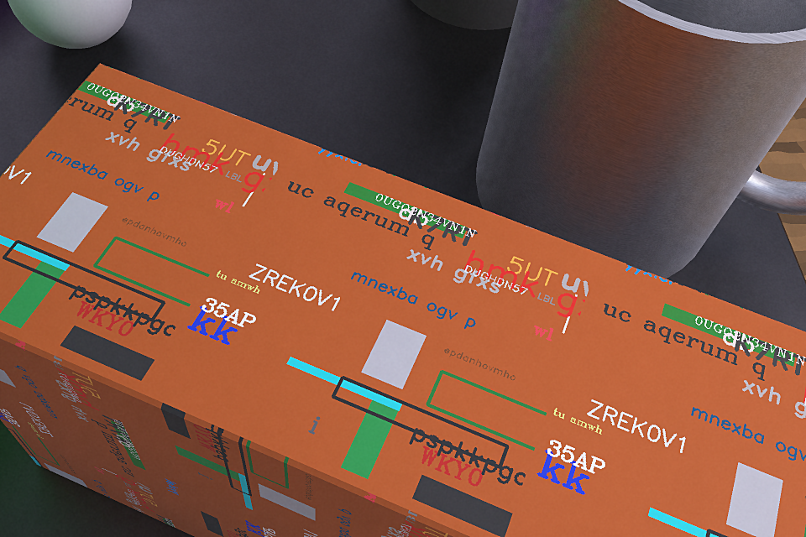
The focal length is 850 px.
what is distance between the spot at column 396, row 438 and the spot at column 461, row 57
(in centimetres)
20.2 cm
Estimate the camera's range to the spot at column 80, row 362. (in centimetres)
14.0 cm
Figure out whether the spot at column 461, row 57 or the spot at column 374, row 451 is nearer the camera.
the spot at column 374, row 451
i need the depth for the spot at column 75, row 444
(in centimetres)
18.1 cm
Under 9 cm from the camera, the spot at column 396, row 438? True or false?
false
